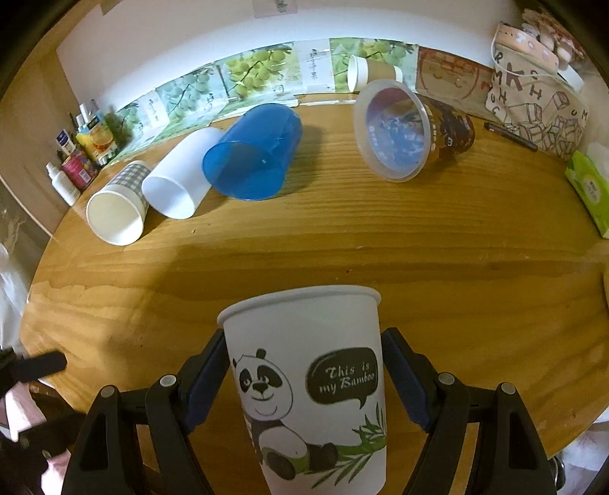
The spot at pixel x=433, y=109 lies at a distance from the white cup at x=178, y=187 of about 215 mm.
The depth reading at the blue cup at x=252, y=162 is 167 mm.
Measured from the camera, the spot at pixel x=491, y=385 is 99 mm away.
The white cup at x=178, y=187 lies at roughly 168 mm from the camera.
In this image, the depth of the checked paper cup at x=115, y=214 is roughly 179 mm.
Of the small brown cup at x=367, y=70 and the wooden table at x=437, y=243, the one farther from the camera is the small brown cup.
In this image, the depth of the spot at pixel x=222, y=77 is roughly 312 mm.
